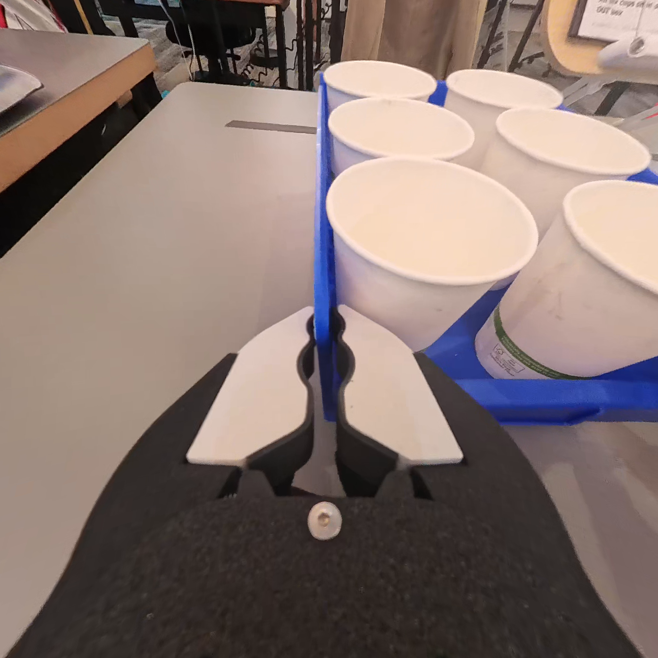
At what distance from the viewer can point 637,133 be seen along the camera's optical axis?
1.601 feet

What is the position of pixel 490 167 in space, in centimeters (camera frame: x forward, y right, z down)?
(18.2, 10.7, -10.6)

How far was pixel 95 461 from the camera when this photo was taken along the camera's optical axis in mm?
156

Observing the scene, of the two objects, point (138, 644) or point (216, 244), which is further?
point (216, 244)

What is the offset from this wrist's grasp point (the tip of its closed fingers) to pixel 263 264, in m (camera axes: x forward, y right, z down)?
(0.109, -0.059, -0.050)

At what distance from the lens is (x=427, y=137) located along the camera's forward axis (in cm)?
17.4

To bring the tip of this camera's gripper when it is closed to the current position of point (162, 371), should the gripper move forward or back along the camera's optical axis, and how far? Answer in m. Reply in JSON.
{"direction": "forward", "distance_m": 0.045}

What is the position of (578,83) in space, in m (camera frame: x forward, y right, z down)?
(0.318, 0.287, -0.283)

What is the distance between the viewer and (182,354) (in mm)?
197

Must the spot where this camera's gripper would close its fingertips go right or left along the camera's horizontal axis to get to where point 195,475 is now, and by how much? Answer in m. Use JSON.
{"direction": "left", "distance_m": 0.028}

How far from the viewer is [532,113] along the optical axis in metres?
0.185

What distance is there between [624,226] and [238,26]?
2495 millimetres

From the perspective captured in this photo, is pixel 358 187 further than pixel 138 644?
Yes

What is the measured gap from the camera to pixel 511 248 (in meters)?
0.116

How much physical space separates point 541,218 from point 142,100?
717 mm

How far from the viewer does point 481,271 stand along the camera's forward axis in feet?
0.406

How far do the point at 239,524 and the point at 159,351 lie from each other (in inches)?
7.22

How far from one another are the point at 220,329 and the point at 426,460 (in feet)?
0.602

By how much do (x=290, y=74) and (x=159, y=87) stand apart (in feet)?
3.699

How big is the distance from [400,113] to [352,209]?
105 mm

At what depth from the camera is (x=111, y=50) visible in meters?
0.430

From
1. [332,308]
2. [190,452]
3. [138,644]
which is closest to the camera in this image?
[138,644]

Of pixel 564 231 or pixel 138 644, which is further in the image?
pixel 564 231

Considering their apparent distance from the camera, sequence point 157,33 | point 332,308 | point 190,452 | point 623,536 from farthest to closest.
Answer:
point 157,33 > point 623,536 > point 332,308 > point 190,452

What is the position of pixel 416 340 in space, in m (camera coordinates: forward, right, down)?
(0.142, 0.045, 0.006)

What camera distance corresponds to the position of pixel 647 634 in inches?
5.06

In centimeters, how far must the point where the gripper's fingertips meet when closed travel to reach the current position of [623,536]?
20.3
